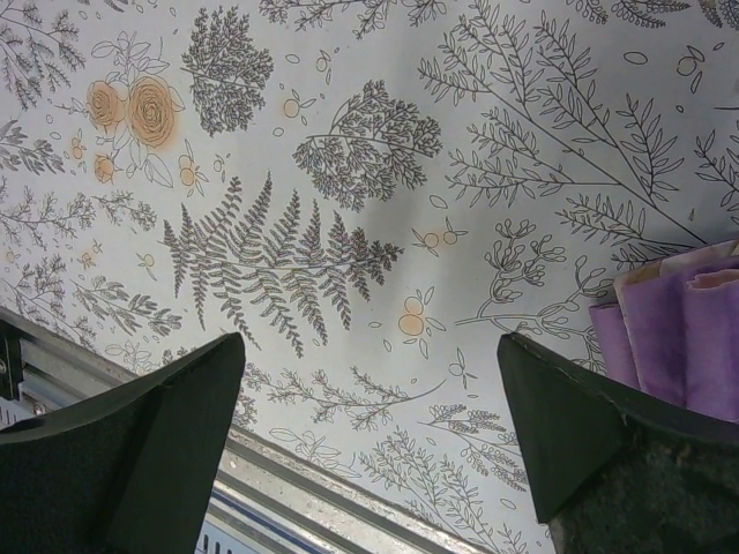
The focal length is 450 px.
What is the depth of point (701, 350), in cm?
15.2
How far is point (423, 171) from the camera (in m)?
0.20
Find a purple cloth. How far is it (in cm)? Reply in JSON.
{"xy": [606, 316], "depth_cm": 17.5}
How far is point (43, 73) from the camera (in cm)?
29.1
